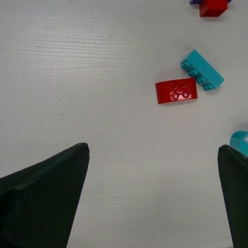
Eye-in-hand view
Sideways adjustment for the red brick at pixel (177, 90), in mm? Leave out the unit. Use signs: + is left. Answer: -29
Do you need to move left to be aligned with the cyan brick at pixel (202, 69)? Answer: No
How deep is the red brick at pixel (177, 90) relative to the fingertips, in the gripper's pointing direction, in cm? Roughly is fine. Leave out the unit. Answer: 17
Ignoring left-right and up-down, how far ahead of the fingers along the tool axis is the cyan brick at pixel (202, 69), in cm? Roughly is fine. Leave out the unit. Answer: 19
